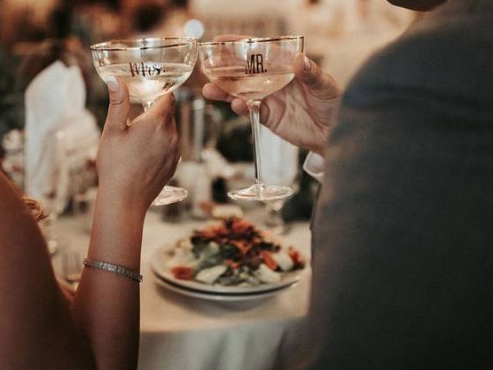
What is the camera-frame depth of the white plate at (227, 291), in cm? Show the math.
Opposite edges: (152, 279), (301, 280)
Actual size across the line of sight ≈ 31.5 cm
Apparent size = √((301 - 152)² + (280 - 279)²) = 149 px
Focal length ≈ 650 px
Depth = focal length × actual size / apparent size = 650 × 31.5 / 149 = 137.4 cm
